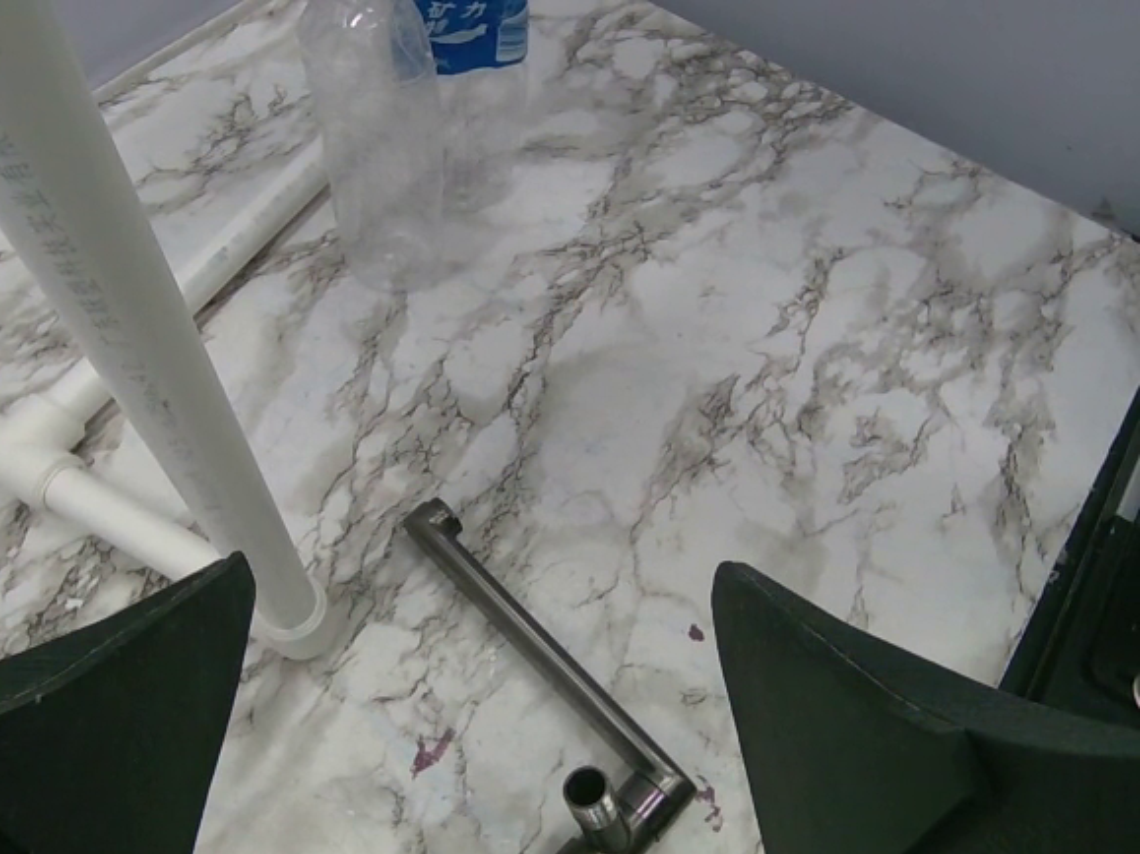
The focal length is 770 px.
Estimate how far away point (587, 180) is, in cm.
55.5
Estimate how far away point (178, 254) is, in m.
0.504
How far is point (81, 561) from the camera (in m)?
0.403
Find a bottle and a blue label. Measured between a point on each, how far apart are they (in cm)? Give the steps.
Bottle: at (363, 48), depth ≈ 35.8 cm
Blue label: at (477, 34), depth ≈ 43.2 cm
Difference in the image plane ≈ 7.0 cm
Depth difference = 43.2 - 35.8 = 7.4 cm
Straight-line distance = √(difference in the image plane² + depth difference²) = √(7.0² + 7.4²) = 10.2 cm
